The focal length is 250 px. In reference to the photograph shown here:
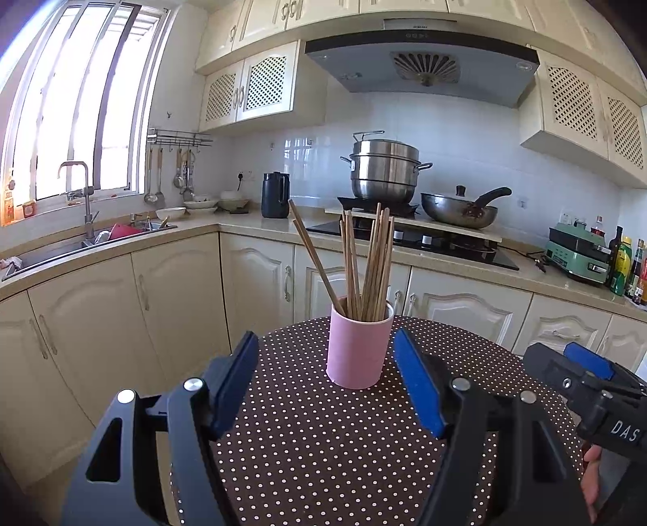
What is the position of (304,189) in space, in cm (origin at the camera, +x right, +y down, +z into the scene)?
(-12.9, -49.7, 146.6)

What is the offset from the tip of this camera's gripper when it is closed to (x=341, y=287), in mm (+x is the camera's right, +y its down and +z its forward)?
(55, 23, 715)

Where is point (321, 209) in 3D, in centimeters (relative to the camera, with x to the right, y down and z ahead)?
(-2.4, -36.1, 143.5)

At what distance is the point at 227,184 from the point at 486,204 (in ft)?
5.359

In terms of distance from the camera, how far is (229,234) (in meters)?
1.013

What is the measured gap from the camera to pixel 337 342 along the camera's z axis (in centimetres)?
30.8

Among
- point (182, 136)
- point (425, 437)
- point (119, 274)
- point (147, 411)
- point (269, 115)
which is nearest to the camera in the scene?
point (147, 411)

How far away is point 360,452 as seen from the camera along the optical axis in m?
0.219

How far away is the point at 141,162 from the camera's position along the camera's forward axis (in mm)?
1046

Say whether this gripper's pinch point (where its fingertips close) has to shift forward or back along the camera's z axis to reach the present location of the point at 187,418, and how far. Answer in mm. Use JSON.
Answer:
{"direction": "back", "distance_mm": 74}

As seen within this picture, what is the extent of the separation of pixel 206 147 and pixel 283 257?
1.121 meters

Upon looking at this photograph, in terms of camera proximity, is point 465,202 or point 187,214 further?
point 187,214

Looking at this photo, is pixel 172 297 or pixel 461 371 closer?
pixel 461 371

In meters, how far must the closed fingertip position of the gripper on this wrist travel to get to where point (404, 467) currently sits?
0.207

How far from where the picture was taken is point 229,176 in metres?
1.670

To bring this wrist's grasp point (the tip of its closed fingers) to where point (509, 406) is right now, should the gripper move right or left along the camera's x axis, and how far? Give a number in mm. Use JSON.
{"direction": "right", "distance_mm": 67}

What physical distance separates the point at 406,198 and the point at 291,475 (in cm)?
95.3

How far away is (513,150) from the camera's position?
34.26 inches

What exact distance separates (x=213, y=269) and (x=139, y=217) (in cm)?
56.3

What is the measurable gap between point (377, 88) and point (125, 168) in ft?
4.893

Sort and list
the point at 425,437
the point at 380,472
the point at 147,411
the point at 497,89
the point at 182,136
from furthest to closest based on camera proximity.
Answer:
the point at 182,136, the point at 497,89, the point at 425,437, the point at 380,472, the point at 147,411

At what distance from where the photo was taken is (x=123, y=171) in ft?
3.281

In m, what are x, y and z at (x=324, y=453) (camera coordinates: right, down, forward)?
(-0.002, 0.198, 0.217)

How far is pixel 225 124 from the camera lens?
3.918ft

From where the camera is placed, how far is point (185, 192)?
1.354 meters

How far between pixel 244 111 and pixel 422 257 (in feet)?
3.911

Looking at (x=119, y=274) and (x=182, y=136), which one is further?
(x=182, y=136)
